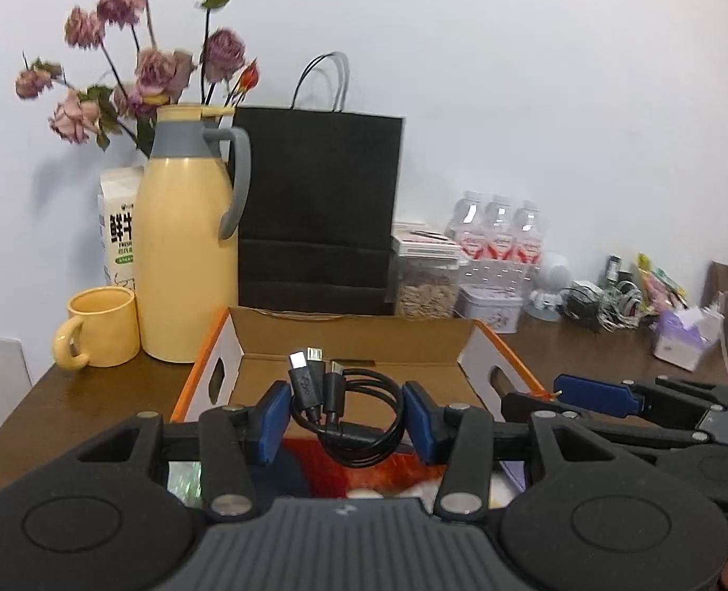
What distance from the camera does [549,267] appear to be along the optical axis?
71.8cm

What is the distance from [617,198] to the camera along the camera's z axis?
75.3cm

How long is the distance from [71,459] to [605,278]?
0.968 metres

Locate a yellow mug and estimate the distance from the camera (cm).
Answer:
[98, 329], 39.5 cm

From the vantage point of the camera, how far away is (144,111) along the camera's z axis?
0.399 meters

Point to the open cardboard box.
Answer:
(350,357)

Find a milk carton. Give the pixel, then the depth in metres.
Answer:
(118, 226), 0.461 metres

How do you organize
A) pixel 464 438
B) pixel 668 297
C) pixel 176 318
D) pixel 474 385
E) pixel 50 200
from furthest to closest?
1. pixel 668 297
2. pixel 50 200
3. pixel 474 385
4. pixel 176 318
5. pixel 464 438

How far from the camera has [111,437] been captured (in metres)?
0.076

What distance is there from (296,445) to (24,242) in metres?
0.776

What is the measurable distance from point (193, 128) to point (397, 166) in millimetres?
291

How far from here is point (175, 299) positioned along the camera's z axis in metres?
0.426

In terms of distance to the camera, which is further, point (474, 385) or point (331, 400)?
point (474, 385)

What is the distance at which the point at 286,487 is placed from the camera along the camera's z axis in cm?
23.3

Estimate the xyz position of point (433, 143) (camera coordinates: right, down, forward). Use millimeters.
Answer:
(127, -273, 665)

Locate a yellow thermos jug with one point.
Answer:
(187, 253)

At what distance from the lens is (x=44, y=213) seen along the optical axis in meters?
0.586

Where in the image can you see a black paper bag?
(318,216)

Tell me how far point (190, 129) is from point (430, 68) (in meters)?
0.446

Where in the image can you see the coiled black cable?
(350,418)

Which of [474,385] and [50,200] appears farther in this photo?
[50,200]

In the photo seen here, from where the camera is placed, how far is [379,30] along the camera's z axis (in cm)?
57.6

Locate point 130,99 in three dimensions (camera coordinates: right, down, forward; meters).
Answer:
(-0.290, -0.246, 0.383)
